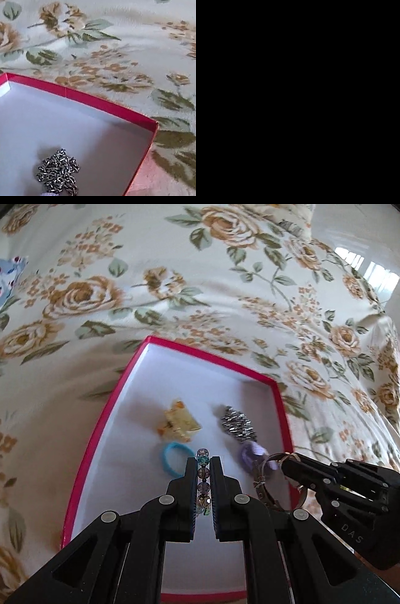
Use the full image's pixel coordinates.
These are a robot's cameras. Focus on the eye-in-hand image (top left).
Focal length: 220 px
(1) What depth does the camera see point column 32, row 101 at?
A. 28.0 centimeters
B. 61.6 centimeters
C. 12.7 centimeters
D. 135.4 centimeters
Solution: A
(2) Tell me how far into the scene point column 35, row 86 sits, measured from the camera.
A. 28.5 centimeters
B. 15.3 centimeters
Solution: A
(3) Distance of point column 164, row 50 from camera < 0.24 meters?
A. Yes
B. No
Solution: B
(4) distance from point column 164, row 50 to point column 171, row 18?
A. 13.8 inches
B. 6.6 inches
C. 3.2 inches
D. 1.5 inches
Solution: C
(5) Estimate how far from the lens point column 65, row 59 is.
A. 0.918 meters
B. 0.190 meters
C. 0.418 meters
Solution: C
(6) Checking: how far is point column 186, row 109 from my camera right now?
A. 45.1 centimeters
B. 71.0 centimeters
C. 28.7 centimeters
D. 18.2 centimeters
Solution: C
